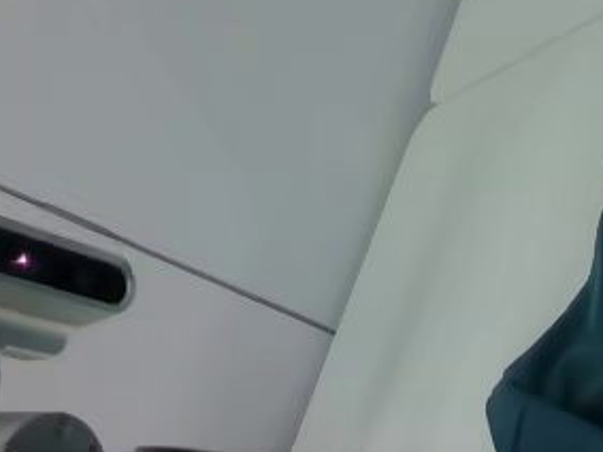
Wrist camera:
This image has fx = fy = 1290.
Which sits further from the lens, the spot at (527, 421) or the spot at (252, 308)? the spot at (252, 308)
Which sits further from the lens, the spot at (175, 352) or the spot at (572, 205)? the spot at (175, 352)
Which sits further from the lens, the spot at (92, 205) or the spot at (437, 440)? the spot at (92, 205)
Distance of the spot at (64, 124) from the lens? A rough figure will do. 36 inches
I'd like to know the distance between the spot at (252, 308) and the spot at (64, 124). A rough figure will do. 7 inches
